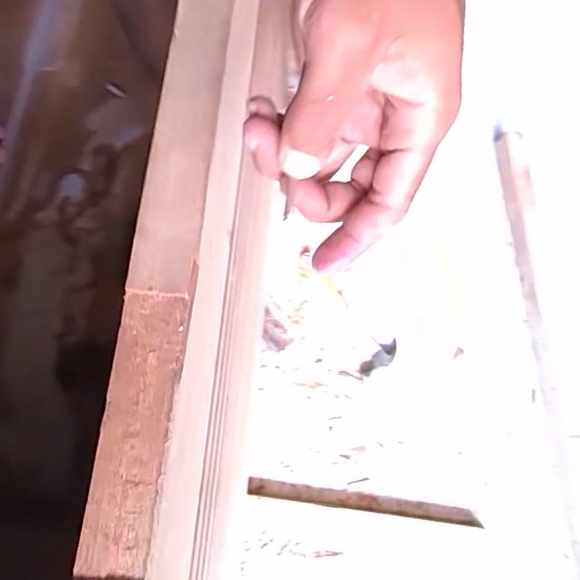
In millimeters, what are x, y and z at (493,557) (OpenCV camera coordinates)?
(333, 438, 733)

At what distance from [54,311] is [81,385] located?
0.148 m

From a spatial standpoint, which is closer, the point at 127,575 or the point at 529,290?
the point at 127,575

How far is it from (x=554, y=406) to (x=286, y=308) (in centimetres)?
50.7

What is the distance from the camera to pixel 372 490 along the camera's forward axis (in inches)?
29.92

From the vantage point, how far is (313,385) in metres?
0.803

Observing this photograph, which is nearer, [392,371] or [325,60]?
[325,60]

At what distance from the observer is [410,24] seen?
157 millimetres

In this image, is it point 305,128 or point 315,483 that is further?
point 315,483

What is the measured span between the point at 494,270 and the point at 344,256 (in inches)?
30.09

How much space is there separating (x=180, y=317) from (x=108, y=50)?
3.066 ft

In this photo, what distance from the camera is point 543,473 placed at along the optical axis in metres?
0.747

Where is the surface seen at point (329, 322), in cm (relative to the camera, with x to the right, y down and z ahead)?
(7.4, 6.1, 84.3)

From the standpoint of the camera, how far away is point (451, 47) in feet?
0.543

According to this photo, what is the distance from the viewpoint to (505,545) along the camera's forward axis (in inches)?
28.94

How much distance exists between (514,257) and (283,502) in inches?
24.50

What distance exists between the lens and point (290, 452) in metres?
0.776

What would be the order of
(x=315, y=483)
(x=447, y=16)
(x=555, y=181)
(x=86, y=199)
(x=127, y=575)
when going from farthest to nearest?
(x=555, y=181), (x=86, y=199), (x=315, y=483), (x=127, y=575), (x=447, y=16)

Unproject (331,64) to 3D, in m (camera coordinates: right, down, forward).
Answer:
(0.015, -0.083, 0.162)

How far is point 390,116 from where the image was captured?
0.615 ft

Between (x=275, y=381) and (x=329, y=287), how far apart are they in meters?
0.202

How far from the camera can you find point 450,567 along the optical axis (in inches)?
29.09

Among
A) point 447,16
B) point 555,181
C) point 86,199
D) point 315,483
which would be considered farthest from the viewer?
point 555,181
